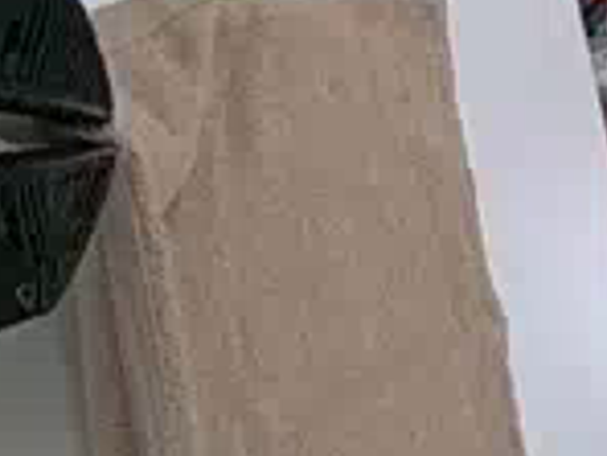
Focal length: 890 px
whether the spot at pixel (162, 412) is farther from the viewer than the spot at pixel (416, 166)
no
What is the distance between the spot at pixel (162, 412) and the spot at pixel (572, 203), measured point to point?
12.9 inches
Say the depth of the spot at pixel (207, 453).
13.3 inches
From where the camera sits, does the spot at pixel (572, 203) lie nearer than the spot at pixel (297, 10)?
no
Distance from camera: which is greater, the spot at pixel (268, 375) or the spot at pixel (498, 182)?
the spot at pixel (498, 182)
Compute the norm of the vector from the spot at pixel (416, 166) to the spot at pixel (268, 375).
5.2 inches
